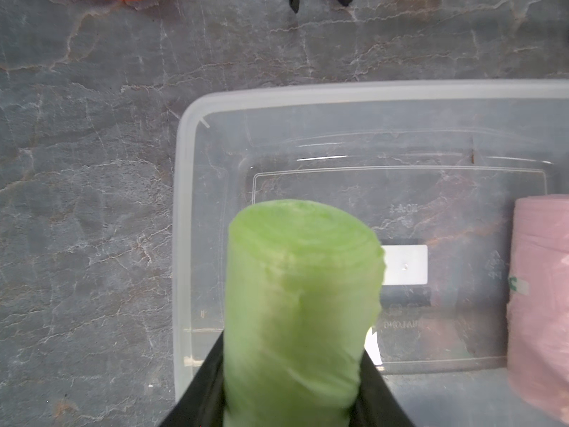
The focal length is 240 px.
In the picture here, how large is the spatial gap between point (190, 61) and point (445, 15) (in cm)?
21.2

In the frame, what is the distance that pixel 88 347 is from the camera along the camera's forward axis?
200 mm

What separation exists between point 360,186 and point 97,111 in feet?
0.728

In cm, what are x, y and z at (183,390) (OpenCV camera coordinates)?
(-2.8, 4.5, 6.7)

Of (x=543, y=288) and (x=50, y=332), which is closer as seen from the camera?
(x=543, y=288)

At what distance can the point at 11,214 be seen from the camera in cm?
19.4

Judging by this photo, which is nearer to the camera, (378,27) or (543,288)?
(543,288)

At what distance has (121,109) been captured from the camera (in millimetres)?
191

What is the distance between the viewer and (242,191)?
196 mm

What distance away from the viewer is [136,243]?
0.197 metres

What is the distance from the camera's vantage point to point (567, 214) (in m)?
0.156

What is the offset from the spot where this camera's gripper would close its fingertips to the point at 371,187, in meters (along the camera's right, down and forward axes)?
(0.072, -0.068, 0.101)

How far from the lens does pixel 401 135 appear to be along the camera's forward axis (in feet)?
0.642

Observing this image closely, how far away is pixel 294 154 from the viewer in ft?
0.639

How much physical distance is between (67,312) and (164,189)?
12.5 cm

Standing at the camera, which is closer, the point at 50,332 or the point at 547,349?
the point at 547,349

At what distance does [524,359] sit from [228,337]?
8.97 inches

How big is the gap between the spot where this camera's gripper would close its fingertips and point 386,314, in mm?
140

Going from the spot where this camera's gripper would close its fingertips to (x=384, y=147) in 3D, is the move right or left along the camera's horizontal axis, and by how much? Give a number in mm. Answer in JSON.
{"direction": "right", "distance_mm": 82}

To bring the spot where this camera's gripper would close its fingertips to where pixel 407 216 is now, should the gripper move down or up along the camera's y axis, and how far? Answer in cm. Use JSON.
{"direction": "up", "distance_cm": 4.6}

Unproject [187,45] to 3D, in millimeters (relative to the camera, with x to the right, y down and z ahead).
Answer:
(-79, -128, 190)

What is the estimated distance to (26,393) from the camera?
7.92 inches

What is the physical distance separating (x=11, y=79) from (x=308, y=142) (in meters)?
0.244

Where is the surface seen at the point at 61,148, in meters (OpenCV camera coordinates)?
(-0.181, -0.050, 0.192)
